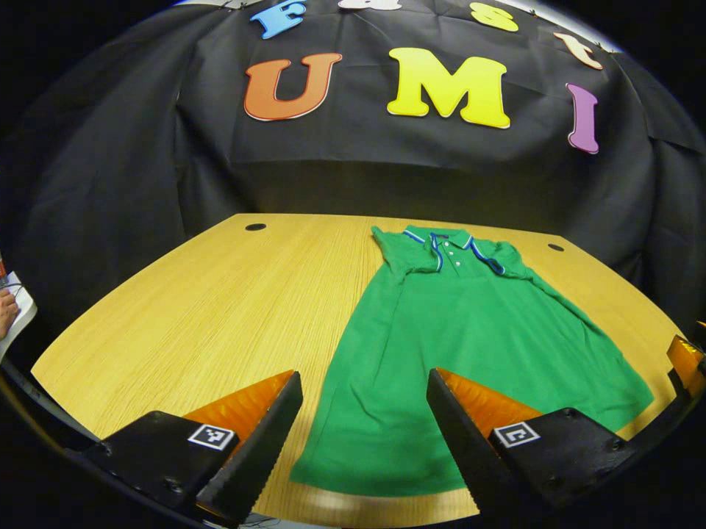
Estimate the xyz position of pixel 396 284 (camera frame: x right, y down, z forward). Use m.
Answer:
(0.059, 0.031, 0.314)

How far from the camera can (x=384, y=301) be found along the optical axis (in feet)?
0.909

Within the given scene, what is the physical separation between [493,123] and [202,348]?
77.6 centimetres

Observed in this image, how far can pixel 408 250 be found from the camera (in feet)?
1.343

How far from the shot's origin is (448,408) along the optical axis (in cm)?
8.6

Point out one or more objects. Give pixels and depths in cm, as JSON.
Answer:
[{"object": "green shirt", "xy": [465, 345], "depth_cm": 20.6}, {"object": "tabletop", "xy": [201, 316], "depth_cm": 24.1}]

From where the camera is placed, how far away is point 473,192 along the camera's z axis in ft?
1.785

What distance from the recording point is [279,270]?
1.126 ft

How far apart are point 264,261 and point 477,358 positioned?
34.3 centimetres

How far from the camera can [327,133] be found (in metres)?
0.522

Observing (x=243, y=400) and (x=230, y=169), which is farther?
(x=230, y=169)

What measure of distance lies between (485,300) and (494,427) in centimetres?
24.6

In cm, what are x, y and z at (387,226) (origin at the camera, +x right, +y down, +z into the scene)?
(8.2, -10.5, 56.1)

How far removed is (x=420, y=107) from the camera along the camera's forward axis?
0.453m

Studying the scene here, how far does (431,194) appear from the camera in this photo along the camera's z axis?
1.857 ft

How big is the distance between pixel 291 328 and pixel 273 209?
20.34 inches

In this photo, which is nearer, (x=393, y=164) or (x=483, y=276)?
(x=483, y=276)

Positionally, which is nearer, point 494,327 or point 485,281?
point 494,327
